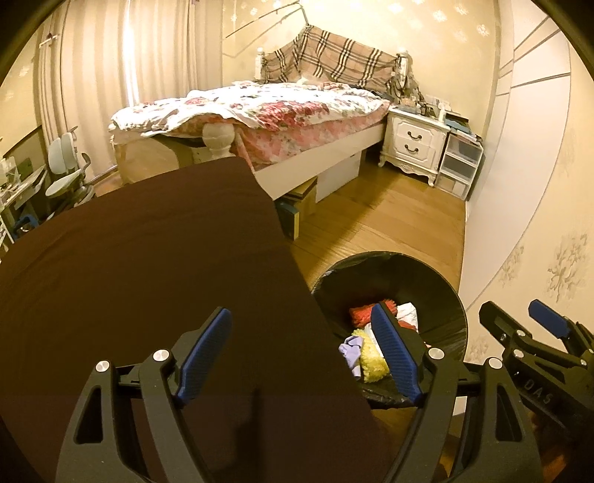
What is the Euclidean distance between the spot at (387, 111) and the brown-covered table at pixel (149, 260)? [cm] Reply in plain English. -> Measured in 3D, the distance from the spot at (387, 111) to the brown-covered table at pixel (149, 260) is 188.0 centimeters.
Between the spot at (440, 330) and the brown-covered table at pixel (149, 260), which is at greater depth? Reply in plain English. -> Measured from the camera, the farther of the spot at (440, 330) and the brown-covered table at pixel (149, 260) is the spot at (440, 330).
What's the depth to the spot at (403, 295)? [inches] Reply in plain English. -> The z-distance from the camera to the spot at (403, 295) is 16.2 inches.
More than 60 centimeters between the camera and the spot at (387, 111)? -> Yes.
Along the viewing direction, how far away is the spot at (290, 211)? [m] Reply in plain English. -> The distance from the camera to the spot at (290, 211) is 1.034 meters.
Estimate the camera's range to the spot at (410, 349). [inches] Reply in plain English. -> Relative to the camera, the spot at (410, 349) sits at a depth of 2.9 inches.
